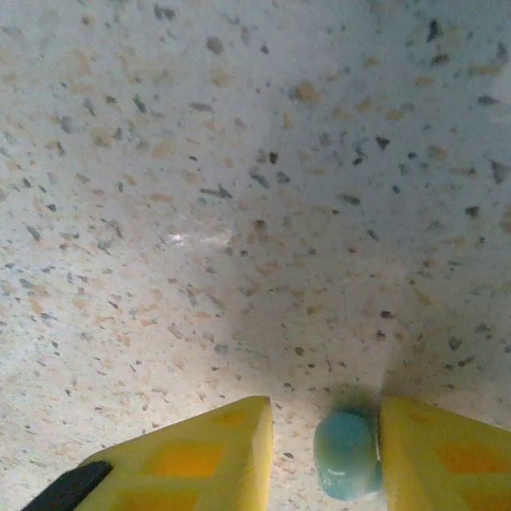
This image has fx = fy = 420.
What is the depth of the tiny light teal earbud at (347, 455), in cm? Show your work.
True size ≈ 1.4 cm
Opposite edges: (315, 459), (376, 452)
Size in the image = √((376 − 315)² + (459 − 452)²) = 61 px
Distance from the camera = focal length × true size ÷ size in the image = 420 × 1.4 ÷ 61 = 9.6 cm
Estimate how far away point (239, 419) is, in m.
0.078
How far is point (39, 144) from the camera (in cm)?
7.1
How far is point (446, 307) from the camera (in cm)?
7.5
